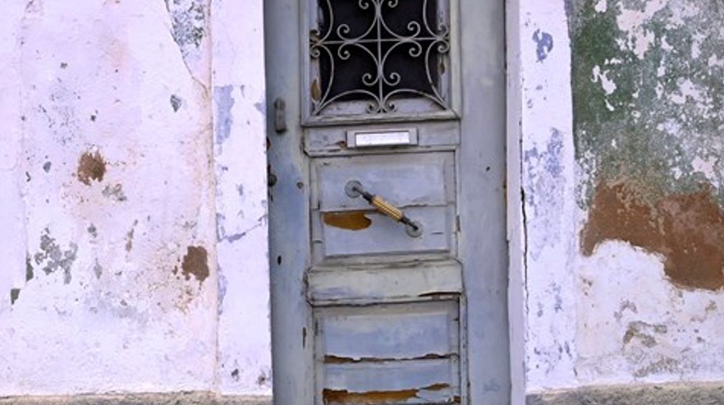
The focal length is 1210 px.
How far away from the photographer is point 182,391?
4492mm

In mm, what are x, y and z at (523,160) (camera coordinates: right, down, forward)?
(603, -157, 4667)

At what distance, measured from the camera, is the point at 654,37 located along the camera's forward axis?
4825 mm

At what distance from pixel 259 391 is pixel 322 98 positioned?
1202 millimetres

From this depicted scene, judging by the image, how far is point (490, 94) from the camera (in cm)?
491

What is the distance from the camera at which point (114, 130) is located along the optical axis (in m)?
4.47

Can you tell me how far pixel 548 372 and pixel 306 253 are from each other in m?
1.03

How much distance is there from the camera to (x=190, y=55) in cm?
451

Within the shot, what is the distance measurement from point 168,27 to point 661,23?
6.22 ft

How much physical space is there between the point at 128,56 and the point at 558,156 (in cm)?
167

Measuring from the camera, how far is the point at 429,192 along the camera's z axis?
16.1 ft

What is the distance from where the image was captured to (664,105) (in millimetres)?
4839

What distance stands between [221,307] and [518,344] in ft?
3.84

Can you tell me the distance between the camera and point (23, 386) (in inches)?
173

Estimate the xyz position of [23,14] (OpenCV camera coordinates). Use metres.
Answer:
(-1.26, -0.70, 4.43)

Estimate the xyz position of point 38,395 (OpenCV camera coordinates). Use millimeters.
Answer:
(-1211, 725, 4404)

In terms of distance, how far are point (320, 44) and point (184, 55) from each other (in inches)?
23.6

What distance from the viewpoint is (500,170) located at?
492cm
